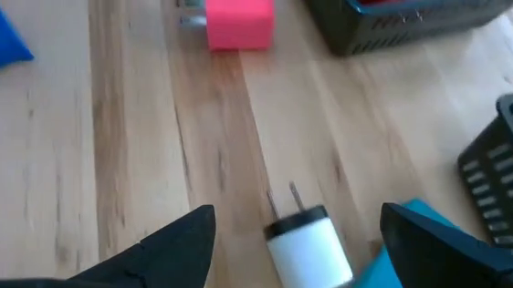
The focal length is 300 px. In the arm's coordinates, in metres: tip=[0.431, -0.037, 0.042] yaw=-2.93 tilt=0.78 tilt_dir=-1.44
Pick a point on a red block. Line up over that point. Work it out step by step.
Red block: pixel (240, 18)
Spot straight below the gripper: (297, 225)
Gap right in the image ≈ -0.031 m
Gap up in the image ≈ 0.115 m
Image right, in the arm's axes = (cos(yaw), sin(yaw)) = (cos(-2.93), sin(-2.93)) = (-0.978, -0.210)
Image up, in the arm's axes = (-sin(yaw), cos(yaw)) = (0.210, -0.978)
Move = gap right * image right + gap up * image up = -0.031 * (-0.978, -0.210) + 0.115 * (0.210, -0.978) = (0.054, -0.106) m
Target = tip + move = (0.431, -0.037) + (0.054, -0.106) = (0.485, -0.143) m
Length of the move = sqrt(0.054^2 + (-0.106)^2) = 0.119 m
Already lined up (within 0.02 m)? 0.119 >= 0.02, so no
